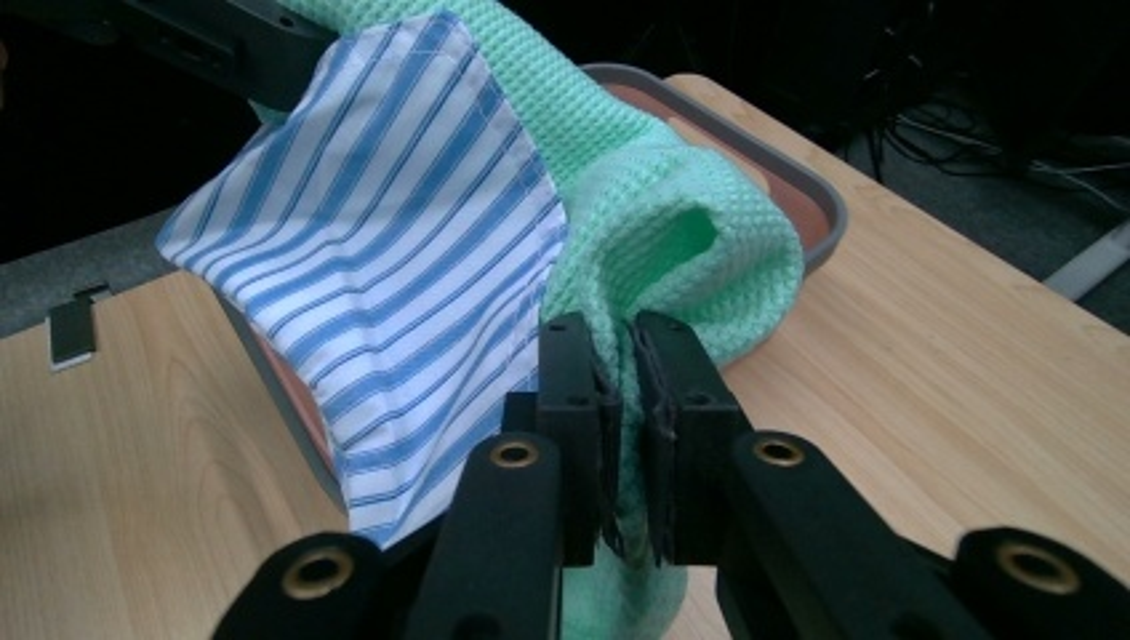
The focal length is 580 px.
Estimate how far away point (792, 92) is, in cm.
152.9
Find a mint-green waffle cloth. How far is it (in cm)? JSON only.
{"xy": [680, 246], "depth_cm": 9.5}
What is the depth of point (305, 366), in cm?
10.9
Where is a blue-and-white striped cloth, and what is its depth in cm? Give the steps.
Location: (374, 228)
Opposite edges: (281, 351), (544, 169)
Apparent size = sqrt((544 - 281)^2 + (351 - 169)^2) = 320 px
True size ≈ 6.2 cm
Distance = focal length * true size / apparent size = 580 * 6.2 / 320 = 11.2 cm
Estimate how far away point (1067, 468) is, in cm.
29.7
